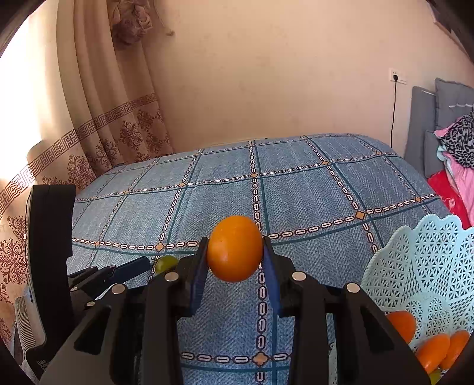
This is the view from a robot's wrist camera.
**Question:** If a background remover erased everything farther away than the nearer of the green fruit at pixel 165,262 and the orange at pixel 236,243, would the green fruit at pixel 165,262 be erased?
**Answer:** yes

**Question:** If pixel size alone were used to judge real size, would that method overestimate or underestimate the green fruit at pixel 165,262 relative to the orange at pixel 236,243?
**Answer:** underestimate

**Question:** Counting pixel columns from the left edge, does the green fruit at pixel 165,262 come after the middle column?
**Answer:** no

